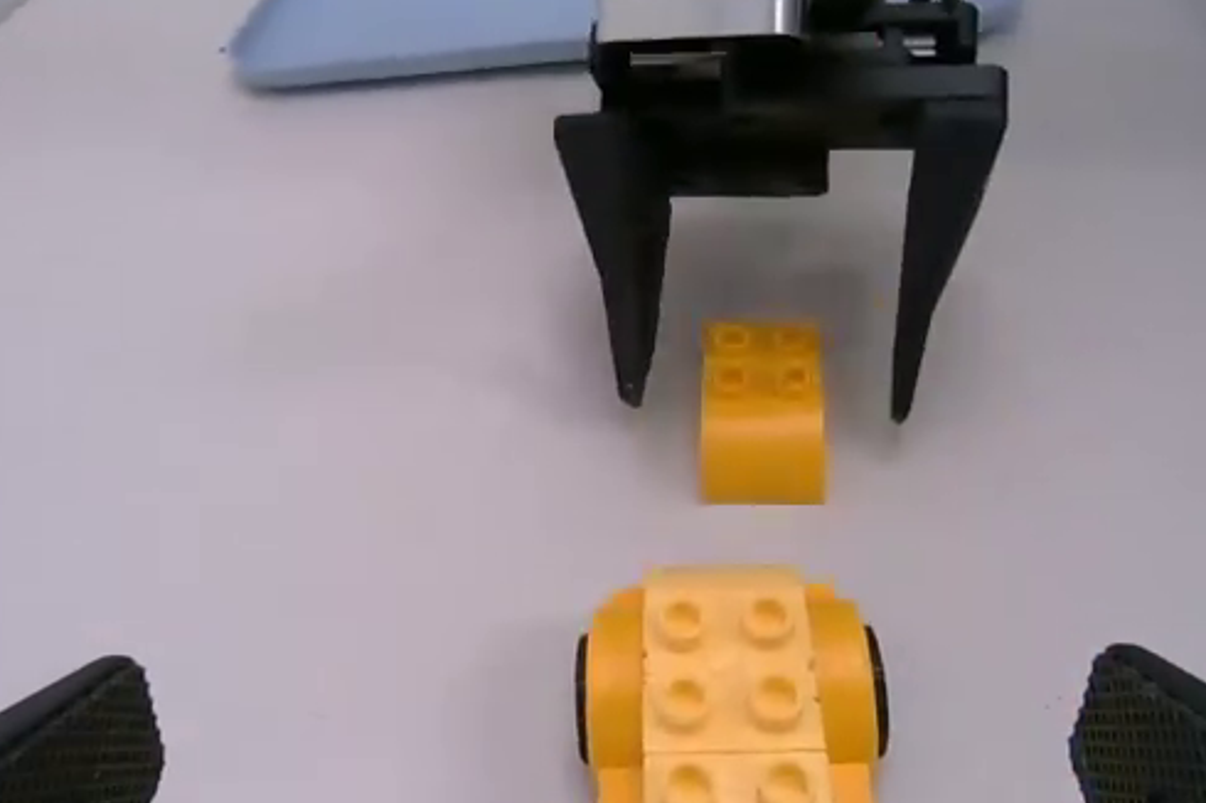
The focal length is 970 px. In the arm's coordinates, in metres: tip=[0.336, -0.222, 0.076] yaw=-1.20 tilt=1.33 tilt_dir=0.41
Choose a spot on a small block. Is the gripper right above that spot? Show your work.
Small block: pixel (759, 415)
Spot straight below the gripper: below the picture
Error right in the picture ≈ 0.024 m
Error up in the picture ≈ 0.127 m
Picture right, in the arm's axes = (cos(yaw), sin(yaw)) = (cos(-1.20), sin(-1.20)) = (0.362, -0.932)
Picture up, in the arm's axes = (-sin(yaw), cos(yaw)) = (0.932, 0.362)
Move = error right × picture right + error up × picture up = 0.024 × (0.362, -0.932) + 0.127 × (0.932, 0.362) = (0.127, 0.024) m
New position = tip + move = (0.336, -0.222) + (0.127, 0.024) = (0.463, -0.198) m
Length of the move = √(0.127² + 0.024²) = 0.129 m
Lined up (within 0.02 m)? 0.129 ≥ 0.02, so no
